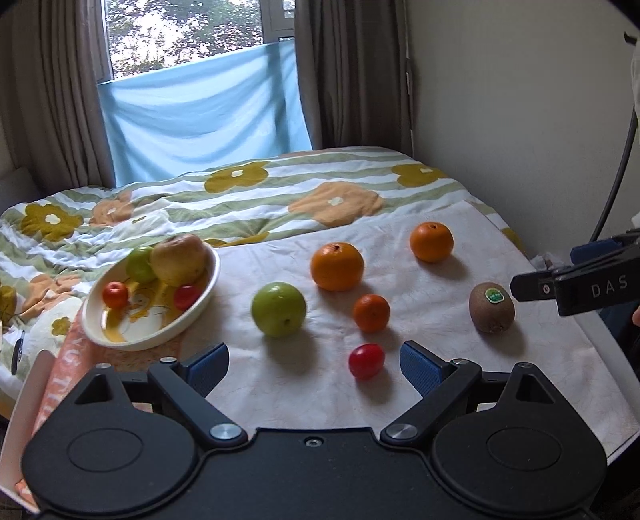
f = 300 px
Input: Okay, the surface at (x=455, y=107) versus the surface at (x=433, y=475): which one's closer to the camera?
Output: the surface at (x=433, y=475)
Input: the camera and the surface at (x=115, y=100) less than 660 millimetres apart? Answer yes or no.
Output: no
Input: At what distance from the camera does the surface at (x=143, y=387) appear? No need to be exact. Write numbers in words.
Output: eighty-five millimetres
